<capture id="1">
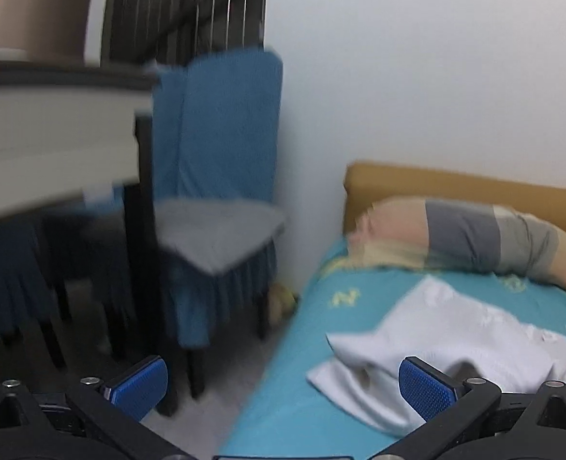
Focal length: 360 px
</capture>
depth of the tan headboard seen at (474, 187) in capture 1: 90.5 cm
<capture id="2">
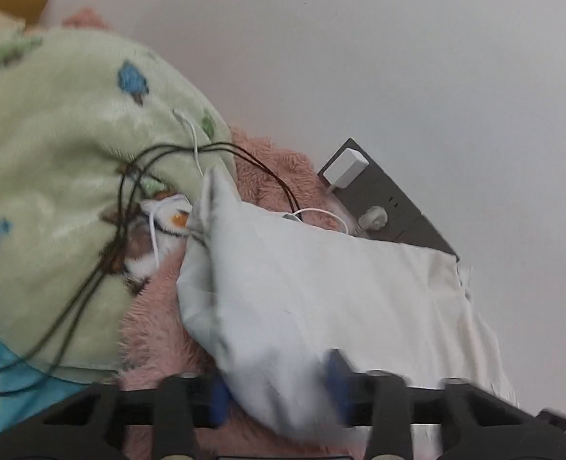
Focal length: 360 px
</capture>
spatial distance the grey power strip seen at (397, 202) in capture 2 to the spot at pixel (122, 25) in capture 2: 104.5 cm
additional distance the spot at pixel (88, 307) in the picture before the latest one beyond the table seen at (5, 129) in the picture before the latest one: 94.4 cm
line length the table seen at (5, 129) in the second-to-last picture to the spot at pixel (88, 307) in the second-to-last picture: 113.2 cm
